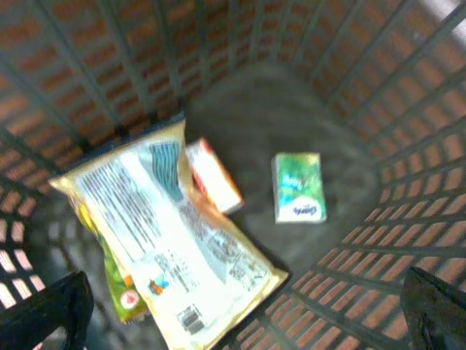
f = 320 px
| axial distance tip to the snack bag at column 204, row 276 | 135mm |
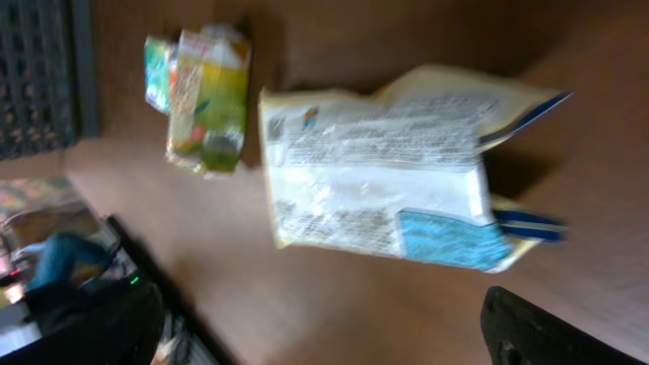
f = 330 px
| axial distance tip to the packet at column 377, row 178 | 97mm |
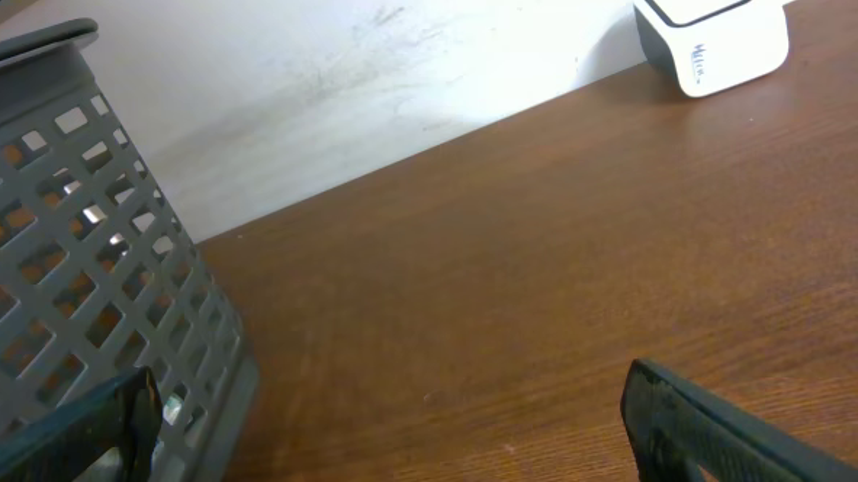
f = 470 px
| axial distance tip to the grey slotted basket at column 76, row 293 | 154mm |
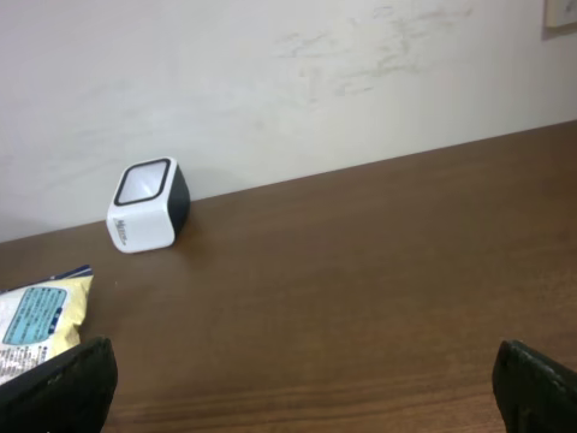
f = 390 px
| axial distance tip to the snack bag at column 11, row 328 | 187mm |
